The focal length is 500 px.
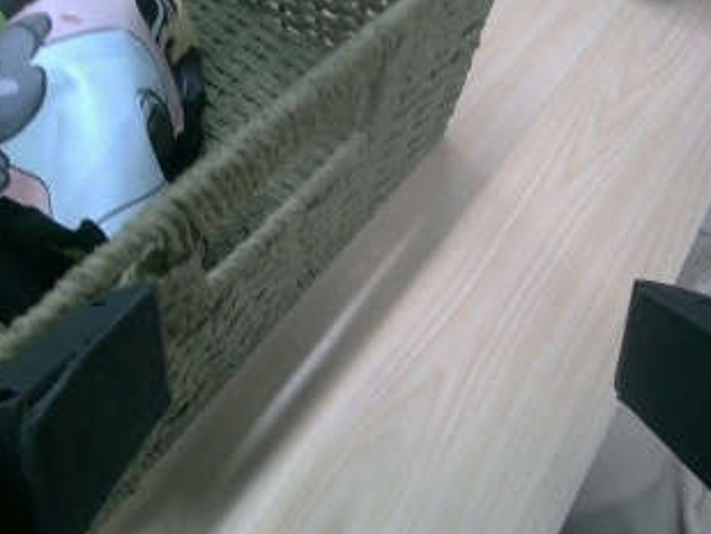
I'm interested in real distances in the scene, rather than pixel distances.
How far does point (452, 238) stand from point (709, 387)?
0.18 m

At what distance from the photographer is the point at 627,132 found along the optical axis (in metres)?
0.30

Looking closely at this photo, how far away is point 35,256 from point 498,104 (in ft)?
0.83

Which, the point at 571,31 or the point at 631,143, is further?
the point at 571,31

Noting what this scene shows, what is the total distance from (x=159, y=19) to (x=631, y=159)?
0.848ft

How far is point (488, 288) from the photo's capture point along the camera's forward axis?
24.1 centimetres

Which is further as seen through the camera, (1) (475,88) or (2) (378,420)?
(1) (475,88)

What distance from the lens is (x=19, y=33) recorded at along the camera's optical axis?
16.1 centimetres

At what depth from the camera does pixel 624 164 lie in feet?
0.94

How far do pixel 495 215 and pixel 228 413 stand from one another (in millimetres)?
162

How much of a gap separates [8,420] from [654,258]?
0.927 feet

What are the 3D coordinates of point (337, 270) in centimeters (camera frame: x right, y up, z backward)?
(-0.9, -0.2, -23.5)

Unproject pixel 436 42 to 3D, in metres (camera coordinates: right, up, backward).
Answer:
(0.029, 0.081, -0.181)

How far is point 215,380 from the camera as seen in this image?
0.19 m

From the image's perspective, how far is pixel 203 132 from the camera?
0.852 feet

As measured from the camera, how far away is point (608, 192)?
0.28 m

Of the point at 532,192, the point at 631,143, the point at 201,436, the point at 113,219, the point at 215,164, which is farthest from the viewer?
the point at 631,143

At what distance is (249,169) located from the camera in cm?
11.4

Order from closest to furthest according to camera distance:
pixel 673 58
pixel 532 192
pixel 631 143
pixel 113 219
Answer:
pixel 113 219 < pixel 532 192 < pixel 631 143 < pixel 673 58

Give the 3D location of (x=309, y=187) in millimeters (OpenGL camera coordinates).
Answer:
(-15, 26, -166)

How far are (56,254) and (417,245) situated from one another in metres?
0.15

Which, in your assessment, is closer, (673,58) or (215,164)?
(215,164)

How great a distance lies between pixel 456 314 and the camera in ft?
0.76
